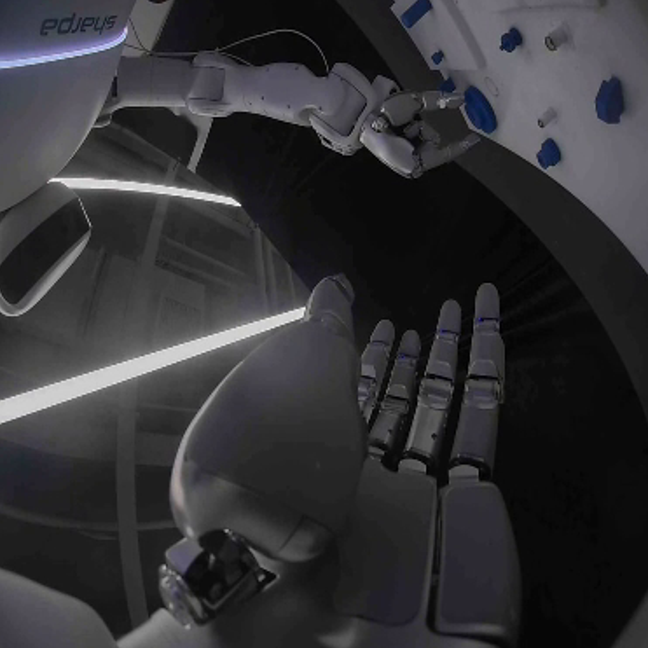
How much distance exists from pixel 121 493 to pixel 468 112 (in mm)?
2837

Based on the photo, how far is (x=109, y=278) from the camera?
188.5cm

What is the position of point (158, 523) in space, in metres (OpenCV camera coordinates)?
(-1.678, 1.677, 1.727)

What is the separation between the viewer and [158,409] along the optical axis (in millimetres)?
1969

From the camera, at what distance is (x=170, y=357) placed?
4.617 feet

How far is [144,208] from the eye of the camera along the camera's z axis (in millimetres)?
2206

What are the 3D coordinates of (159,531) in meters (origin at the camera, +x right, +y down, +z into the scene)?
(-1.659, 1.751, 1.706)

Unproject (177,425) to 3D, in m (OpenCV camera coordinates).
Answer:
(-1.480, 0.842, 2.033)

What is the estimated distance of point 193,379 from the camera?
225.3 cm

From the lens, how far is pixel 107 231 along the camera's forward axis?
1.864 metres

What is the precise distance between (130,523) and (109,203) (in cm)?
275.2

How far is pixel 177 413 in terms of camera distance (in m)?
2.069

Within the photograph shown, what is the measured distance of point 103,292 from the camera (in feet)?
5.977

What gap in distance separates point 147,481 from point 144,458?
241 millimetres

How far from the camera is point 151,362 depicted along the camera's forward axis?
133.5 cm
